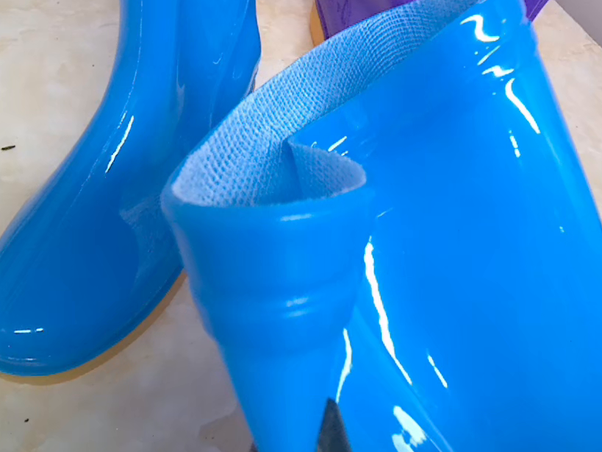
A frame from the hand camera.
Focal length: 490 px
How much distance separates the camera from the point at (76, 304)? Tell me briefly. Close to 22.0 centimeters.
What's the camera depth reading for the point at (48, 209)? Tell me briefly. Around 22.0 centimeters.
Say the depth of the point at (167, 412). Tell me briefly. I'd say 24.4 centimeters.
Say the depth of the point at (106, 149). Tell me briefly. It's about 22.5 centimeters away.
